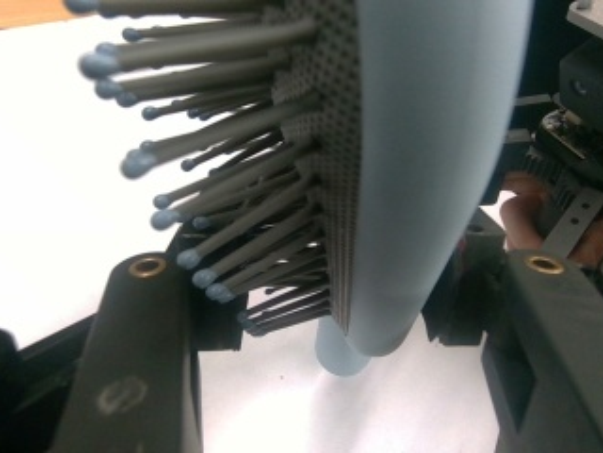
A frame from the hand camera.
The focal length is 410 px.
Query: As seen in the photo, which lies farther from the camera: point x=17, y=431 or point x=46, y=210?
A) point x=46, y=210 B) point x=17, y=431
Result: A
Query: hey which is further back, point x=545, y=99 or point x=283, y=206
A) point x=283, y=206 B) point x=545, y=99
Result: B
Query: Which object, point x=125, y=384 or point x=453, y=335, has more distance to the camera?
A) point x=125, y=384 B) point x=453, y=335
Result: B
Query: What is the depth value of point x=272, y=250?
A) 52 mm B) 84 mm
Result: B
